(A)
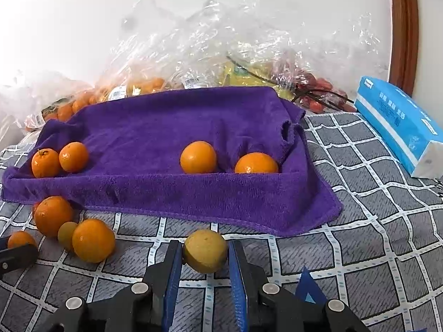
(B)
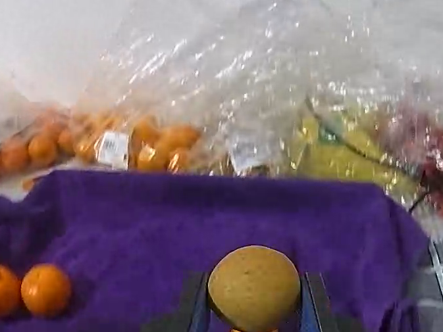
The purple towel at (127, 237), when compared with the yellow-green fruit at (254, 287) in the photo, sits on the left.
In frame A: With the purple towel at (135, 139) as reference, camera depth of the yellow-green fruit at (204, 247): closer.
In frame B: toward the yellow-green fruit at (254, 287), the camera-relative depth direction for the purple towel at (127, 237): closer
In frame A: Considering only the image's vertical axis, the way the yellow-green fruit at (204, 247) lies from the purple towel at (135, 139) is down.
